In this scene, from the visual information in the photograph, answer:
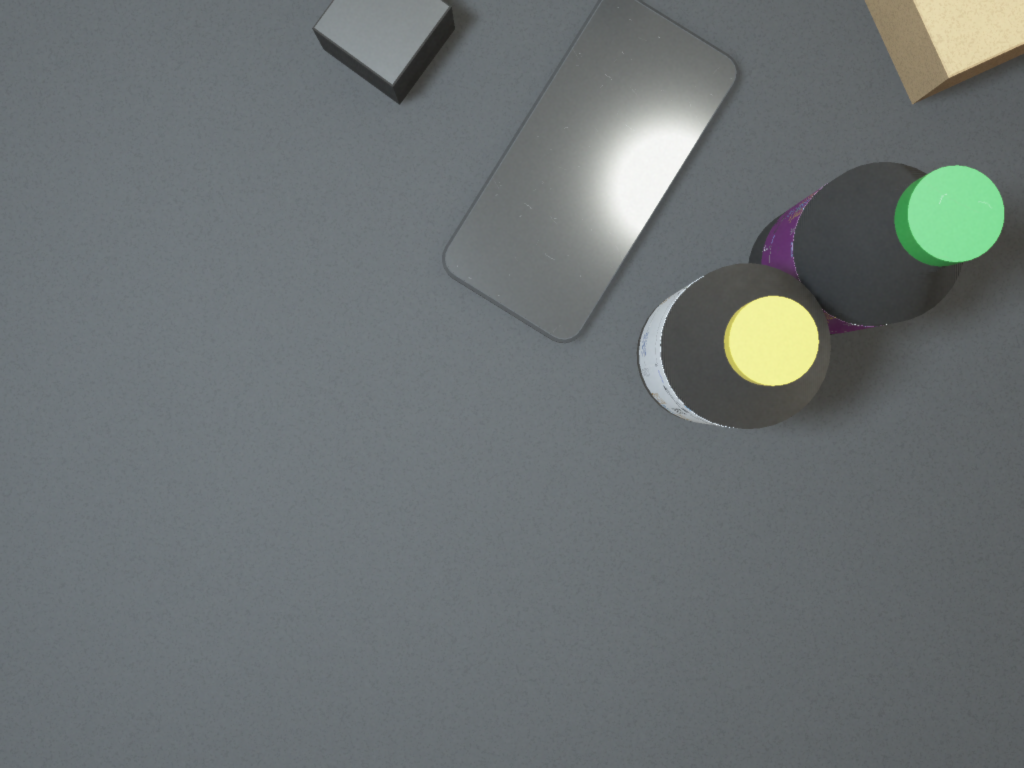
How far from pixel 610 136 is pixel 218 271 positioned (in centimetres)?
18.9

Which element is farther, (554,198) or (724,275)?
(554,198)

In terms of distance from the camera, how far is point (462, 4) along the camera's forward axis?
28.30 inches

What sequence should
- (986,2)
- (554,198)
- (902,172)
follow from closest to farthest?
(902,172), (986,2), (554,198)

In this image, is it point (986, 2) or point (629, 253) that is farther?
point (629, 253)

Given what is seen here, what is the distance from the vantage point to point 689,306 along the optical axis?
1.892 ft

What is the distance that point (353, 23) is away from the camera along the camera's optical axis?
2.216 feet

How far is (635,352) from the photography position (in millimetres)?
718

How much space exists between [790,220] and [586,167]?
12.0cm

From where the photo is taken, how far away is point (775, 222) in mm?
682

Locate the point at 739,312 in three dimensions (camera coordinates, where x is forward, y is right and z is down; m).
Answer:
(0.528, 0.077, -0.024)

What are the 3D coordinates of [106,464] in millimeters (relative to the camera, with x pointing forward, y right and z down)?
(718, -186, 37)

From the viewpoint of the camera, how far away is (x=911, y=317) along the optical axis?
1.897 ft

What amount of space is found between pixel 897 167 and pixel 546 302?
191 millimetres

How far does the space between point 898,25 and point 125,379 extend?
1.252 ft

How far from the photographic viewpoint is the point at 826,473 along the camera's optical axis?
0.72m

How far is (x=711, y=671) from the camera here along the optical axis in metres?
0.72
